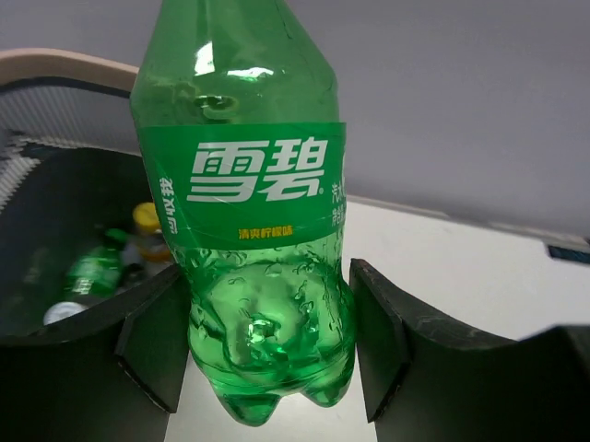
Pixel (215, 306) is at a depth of 10.8cm.
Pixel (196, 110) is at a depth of 9.3cm.
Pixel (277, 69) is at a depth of 9.5cm.
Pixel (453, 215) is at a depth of 70.1cm.
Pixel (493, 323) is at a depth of 60.2cm.
